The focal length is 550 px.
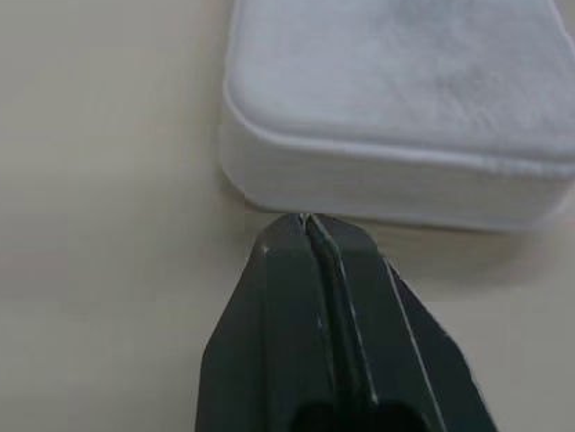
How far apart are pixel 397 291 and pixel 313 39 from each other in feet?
0.23

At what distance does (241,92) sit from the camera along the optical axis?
108mm

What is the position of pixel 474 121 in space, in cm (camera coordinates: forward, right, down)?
(11.1, 3.7, -1.9)

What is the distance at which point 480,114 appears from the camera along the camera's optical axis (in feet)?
0.37

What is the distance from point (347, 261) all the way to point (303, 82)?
0.172 ft

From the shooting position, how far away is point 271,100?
0.352 feet

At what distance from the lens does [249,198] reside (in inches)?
4.61

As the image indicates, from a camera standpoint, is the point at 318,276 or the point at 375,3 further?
the point at 375,3

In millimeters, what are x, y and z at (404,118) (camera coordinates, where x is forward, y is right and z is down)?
(109, 23, -19)

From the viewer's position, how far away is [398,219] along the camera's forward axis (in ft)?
0.38

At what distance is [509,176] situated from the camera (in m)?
0.11

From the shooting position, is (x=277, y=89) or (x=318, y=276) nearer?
(x=318, y=276)

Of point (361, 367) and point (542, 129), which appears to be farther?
point (542, 129)

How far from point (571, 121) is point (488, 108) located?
0.02 metres

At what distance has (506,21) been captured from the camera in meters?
0.13

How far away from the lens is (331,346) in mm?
62

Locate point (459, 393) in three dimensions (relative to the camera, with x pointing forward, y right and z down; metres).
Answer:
(0.061, 0.018, 0.019)

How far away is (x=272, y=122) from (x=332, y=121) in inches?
0.46

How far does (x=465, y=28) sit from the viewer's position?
126 millimetres

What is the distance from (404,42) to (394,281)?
0.07 metres
